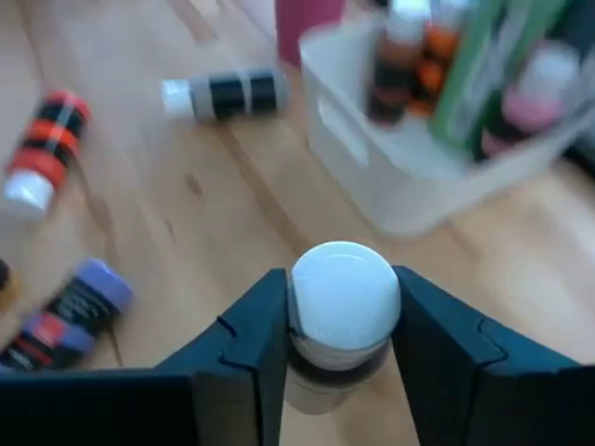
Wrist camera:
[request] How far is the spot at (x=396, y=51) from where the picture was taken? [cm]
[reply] The spot at (x=396, y=51) sits about 27.9 cm away.
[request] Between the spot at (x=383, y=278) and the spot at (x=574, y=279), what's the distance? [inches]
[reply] They're about 9.5 in apart.
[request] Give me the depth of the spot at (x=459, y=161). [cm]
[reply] The depth is 31.5 cm.
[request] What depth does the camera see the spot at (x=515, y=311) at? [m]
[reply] About 0.251 m.
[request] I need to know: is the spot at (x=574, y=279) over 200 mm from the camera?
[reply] Yes.
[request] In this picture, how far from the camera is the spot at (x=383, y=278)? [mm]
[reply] Roughly 94 mm.
